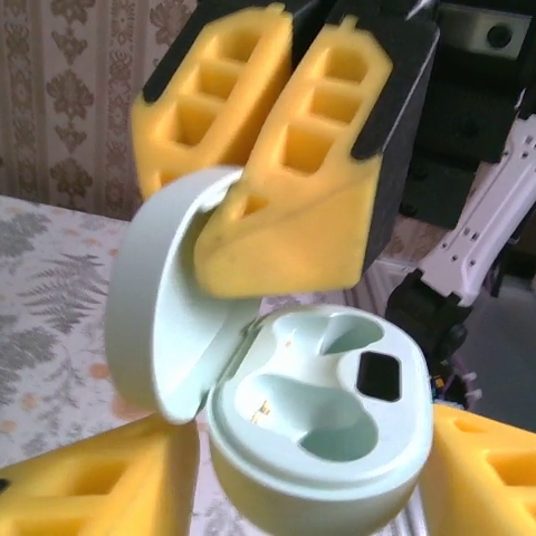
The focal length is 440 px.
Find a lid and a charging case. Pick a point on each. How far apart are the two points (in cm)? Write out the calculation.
Lid: pixel (172, 335), depth ≈ 6.7 cm
Charging case: pixel (313, 393), depth ≈ 7.7 cm
Difference across the image ≈ 2.5 cm
Depth difference = 7.7 - 6.7 = 1.0 cm
Total distance = √(difference across the image² + depth difference²) = √(2.5² + 1.0²) = 2.7 cm
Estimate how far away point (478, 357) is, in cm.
64.3
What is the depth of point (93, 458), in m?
0.066
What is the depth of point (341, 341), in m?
0.094
